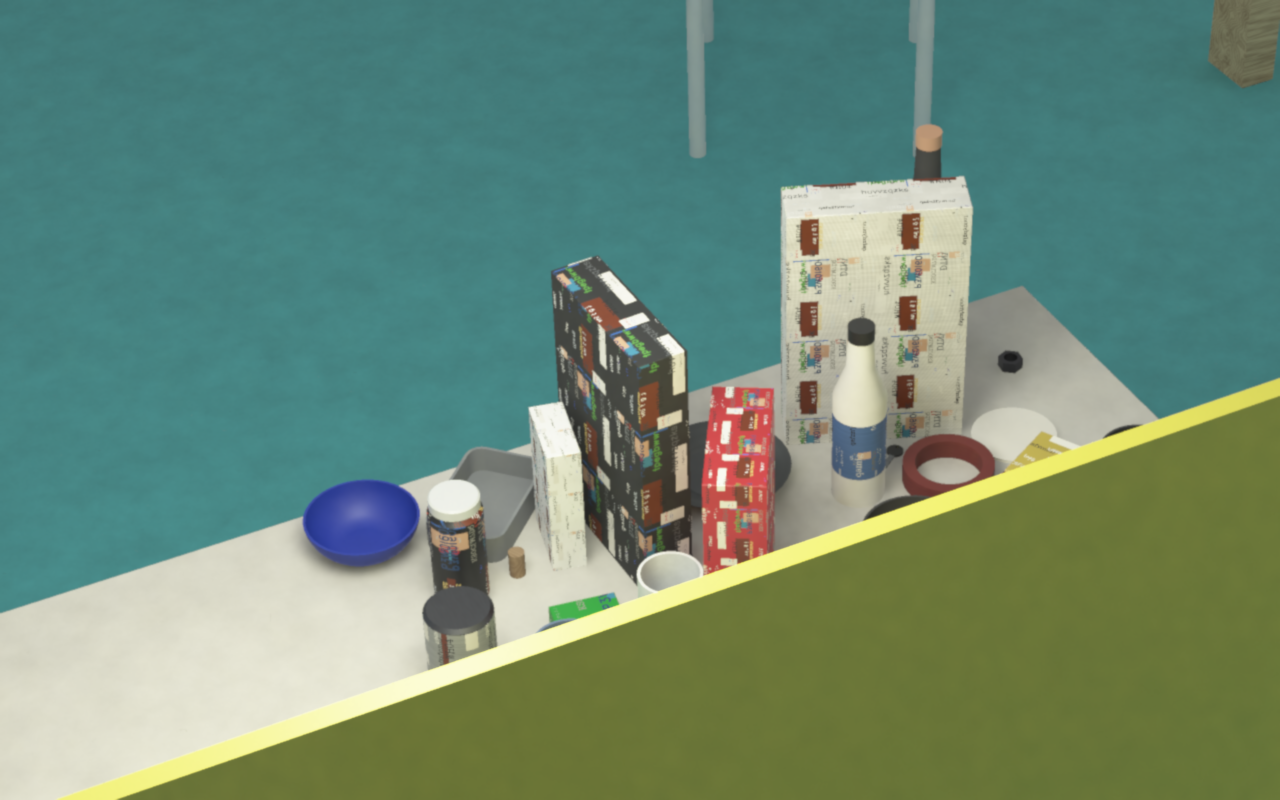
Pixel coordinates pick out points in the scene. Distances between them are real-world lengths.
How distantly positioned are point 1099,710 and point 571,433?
0.746 meters

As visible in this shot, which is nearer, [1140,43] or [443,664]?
[443,664]

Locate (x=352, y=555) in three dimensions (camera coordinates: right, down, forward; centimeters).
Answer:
(-31.1, 16.8, 313.9)

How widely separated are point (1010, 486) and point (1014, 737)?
29.3 cm

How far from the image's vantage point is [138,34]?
17.478 feet

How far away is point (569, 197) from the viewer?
4.863 m

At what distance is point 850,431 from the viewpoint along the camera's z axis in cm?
317.8

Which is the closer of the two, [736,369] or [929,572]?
[929,572]

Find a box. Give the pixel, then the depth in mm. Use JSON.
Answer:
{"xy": [738, 477], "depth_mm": 2950}

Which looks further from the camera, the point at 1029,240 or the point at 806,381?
the point at 1029,240

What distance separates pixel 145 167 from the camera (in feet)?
16.319

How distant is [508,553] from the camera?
10.340 ft

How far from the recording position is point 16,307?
15.292 feet

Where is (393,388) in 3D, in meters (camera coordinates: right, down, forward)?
(-0.379, -0.018, 4.463)

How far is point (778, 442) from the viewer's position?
10.869 ft

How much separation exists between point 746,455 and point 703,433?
1.184 ft

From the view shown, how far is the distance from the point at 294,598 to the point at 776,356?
1.497m

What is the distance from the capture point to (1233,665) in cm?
264.3
